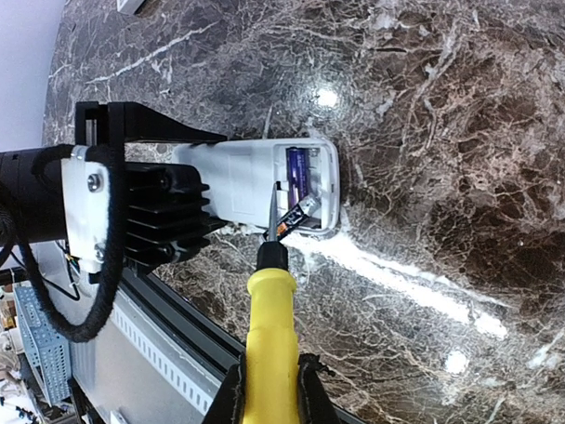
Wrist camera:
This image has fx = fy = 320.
Depth to the spot at pixel (441, 173), please.
Answer:
Approximately 14.8 centimetres.
Let me know the depth of the spot at pixel (296, 231).
Answer:
Looks like 19.8 centimetres.
Using depth, how far is the spot at pixel (296, 231) from the spot at pixel (441, 173)?
Answer:
The distance is about 9.3 centimetres.
The spot at pixel (340, 11): less than 8.6 centimetres from camera? Return a boolean.
Answer:
False
Please tell me the depth of the spot at pixel (269, 15) as seen from the camera.
Answer:
Around 19.5 centimetres.
I'd like the distance from the camera to the spot at pixel (139, 54).
Answer:
I'd estimate 28.8 centimetres.
Tell me the distance from the camera to the spot at pixel (120, 62).
Answer:
The depth is 31.3 centimetres.
Estimate how far from the lens the spot at pixel (114, 7) is.
Answer:
Maybe 32.1 centimetres.
